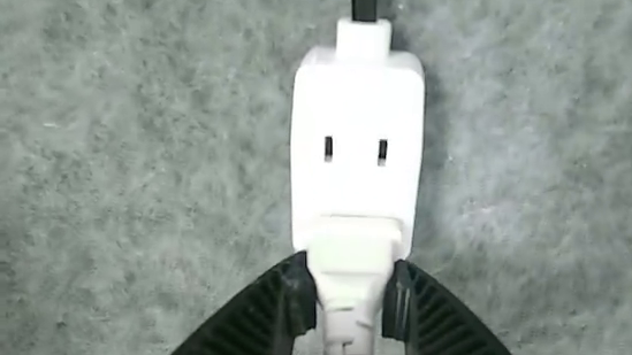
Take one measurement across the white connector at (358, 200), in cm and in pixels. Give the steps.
Actual span ≈ 3.0 cm
Edge pixels: (292, 198), (416, 203)
Apparent span = √((416 − 292)² + (203 − 198)²) = 124 px
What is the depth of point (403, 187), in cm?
12.2
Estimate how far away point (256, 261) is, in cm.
15.7
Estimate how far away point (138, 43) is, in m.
0.129
